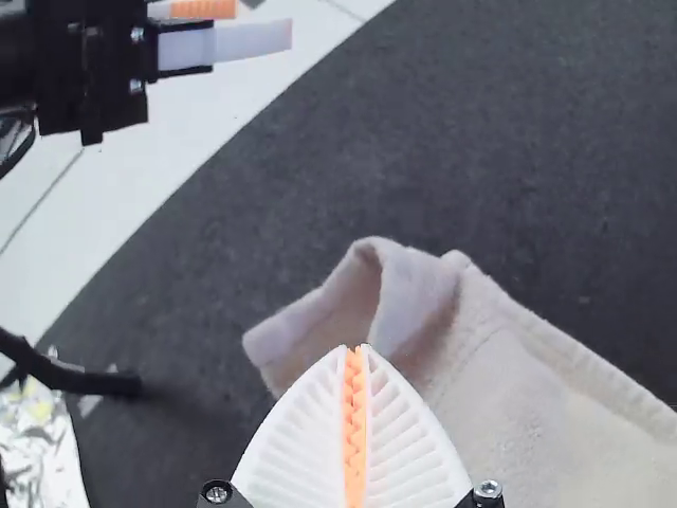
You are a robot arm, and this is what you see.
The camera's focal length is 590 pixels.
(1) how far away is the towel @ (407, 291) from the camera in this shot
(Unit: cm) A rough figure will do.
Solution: The depth is 21 centimetres.
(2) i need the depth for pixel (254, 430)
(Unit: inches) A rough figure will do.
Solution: Maybe 12 inches.
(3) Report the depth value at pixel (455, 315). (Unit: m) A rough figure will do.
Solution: The camera is 0.23 metres from pixel (455, 315).
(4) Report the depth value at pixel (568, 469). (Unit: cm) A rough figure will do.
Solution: It's about 20 centimetres away.
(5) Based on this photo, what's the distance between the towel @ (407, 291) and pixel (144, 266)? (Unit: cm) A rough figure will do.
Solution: Somewhere around 26 centimetres.
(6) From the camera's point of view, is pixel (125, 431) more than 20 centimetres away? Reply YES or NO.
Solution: YES
